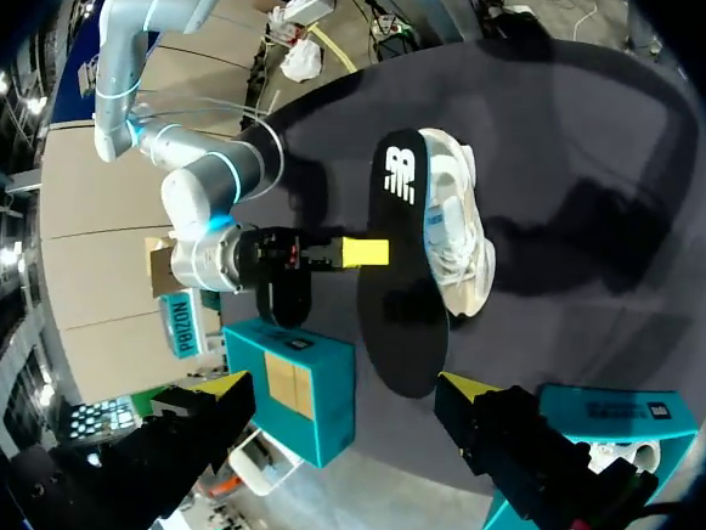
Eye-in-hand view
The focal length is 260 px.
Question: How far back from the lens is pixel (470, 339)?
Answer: 403 mm

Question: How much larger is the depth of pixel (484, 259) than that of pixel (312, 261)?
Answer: 90 mm

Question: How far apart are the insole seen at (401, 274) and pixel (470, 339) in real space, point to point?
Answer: 273 mm

